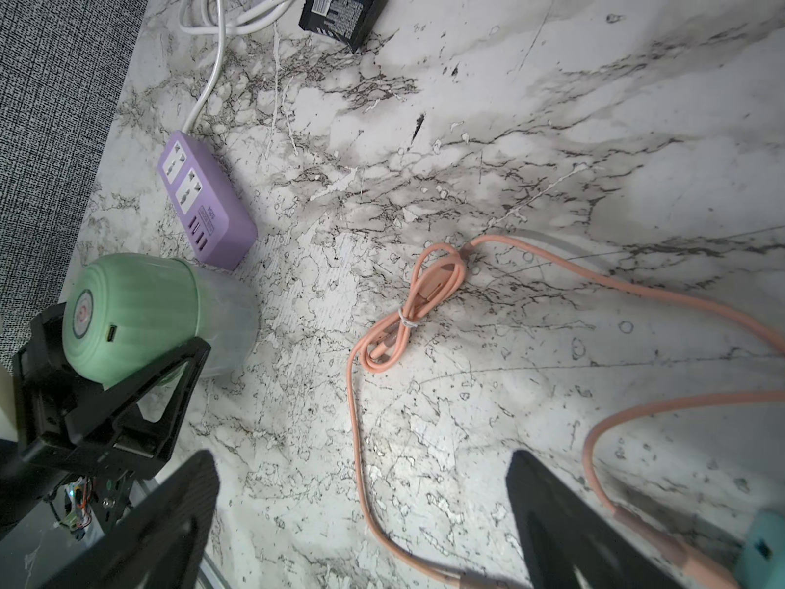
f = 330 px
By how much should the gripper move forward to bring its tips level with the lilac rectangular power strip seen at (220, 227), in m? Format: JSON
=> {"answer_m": 0.215}
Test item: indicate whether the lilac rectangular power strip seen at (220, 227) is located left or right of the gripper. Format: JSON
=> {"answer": "left"}
